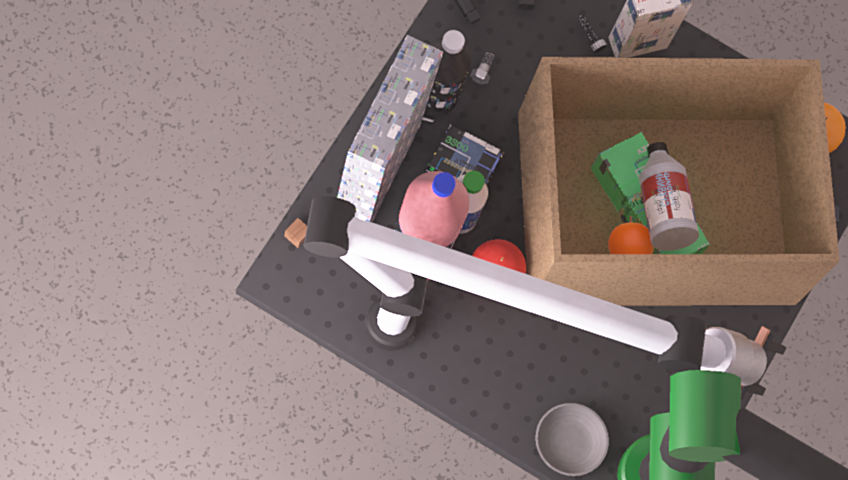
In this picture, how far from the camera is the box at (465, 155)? 10.5 feet
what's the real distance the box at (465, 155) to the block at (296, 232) 0.9 feet
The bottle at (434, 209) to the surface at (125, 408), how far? 3.5 feet
